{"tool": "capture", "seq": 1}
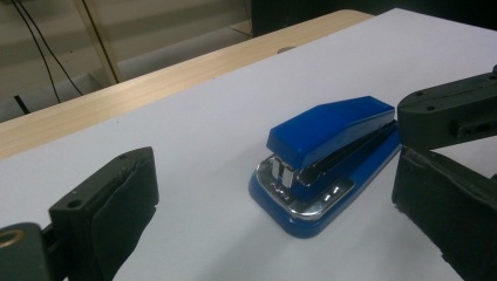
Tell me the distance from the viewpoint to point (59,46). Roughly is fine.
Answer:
roughly 41 inches
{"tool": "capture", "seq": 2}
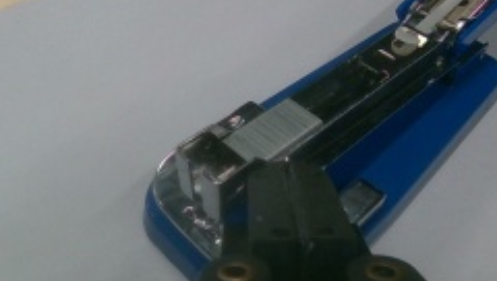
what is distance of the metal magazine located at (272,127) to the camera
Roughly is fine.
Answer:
roughly 4 inches
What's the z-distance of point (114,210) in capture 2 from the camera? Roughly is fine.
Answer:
roughly 5 inches
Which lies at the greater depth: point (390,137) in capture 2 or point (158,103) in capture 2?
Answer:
point (158,103) in capture 2
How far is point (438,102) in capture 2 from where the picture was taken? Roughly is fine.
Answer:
roughly 6 inches
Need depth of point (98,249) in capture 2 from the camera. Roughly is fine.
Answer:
roughly 5 inches
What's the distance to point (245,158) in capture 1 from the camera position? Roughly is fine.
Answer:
roughly 8 inches
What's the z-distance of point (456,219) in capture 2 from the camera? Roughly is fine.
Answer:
roughly 5 inches
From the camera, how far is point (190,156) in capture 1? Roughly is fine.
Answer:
roughly 8 inches
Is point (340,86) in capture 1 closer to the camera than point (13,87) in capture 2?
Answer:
no
